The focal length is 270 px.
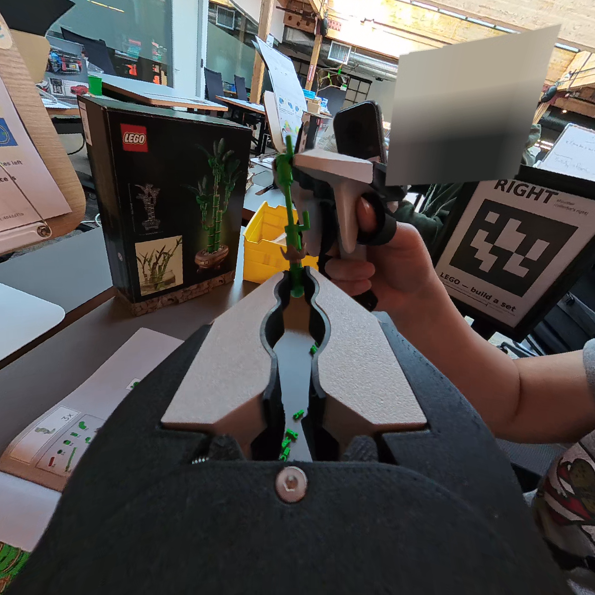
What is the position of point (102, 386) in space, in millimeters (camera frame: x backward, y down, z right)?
(-311, 101, -222)

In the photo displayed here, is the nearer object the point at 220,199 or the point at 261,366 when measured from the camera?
the point at 261,366

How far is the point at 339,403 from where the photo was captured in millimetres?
68

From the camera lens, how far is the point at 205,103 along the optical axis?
8.174 feet

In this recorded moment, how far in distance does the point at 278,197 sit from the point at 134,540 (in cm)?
101.3

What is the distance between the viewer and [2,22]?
25.6cm

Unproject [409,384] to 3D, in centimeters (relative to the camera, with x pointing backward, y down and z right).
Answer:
(-7.3, 2.4, 3.1)

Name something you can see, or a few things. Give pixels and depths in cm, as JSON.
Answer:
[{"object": "black lego box", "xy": [162, 204], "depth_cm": 34.2}, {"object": "yellow bin", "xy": [266, 242], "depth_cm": 48.1}, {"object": "open instruction booklet", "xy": [75, 423], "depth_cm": 26.9}, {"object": "thin green lego stem", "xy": [292, 230], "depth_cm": 13.6}]

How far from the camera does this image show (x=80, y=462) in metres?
0.058

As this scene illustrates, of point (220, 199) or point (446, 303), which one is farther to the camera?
point (220, 199)

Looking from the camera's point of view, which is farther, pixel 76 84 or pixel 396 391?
pixel 76 84

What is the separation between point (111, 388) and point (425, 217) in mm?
986

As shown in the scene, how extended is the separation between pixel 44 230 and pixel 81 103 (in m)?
0.135

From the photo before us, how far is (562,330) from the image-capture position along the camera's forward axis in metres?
1.258

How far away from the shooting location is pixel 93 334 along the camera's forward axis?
0.362 m

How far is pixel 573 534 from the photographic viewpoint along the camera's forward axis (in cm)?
26.5

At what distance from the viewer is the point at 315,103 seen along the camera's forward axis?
442.1 centimetres

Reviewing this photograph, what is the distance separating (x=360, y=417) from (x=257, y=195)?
95.1 centimetres
